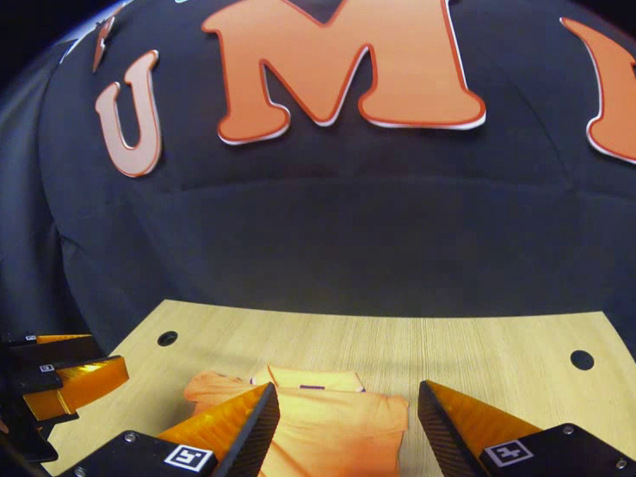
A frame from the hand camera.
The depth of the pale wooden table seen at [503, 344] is 357 mm.
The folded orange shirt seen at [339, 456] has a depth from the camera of 225 mm.
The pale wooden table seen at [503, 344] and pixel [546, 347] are 88 mm apart.
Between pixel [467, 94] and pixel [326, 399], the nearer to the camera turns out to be pixel [467, 94].
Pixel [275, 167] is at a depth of 377 mm.
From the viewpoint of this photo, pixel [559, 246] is 297 mm away.
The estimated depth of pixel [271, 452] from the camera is 239 mm.
